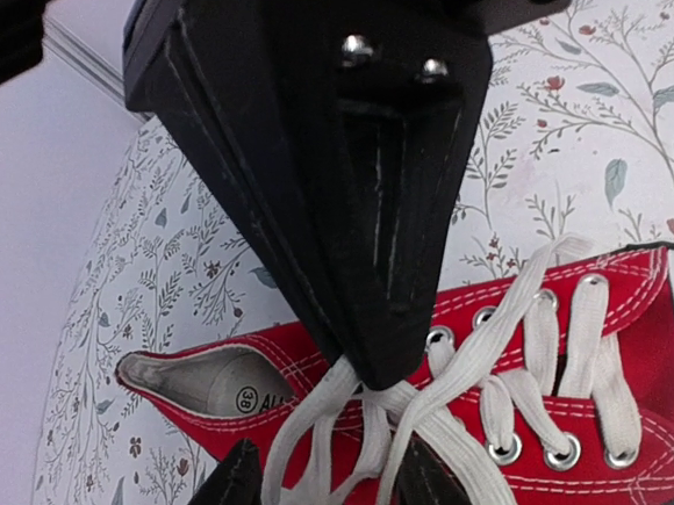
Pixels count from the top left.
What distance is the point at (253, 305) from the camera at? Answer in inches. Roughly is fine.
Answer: Approximately 9 inches
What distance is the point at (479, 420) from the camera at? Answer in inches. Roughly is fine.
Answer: Approximately 4 inches
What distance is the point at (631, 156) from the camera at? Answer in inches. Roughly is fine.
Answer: Approximately 6 inches
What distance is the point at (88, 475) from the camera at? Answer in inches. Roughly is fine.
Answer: Approximately 10 inches
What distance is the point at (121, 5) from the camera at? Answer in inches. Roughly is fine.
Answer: Approximately 18 inches
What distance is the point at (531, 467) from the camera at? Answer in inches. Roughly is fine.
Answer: Approximately 3 inches
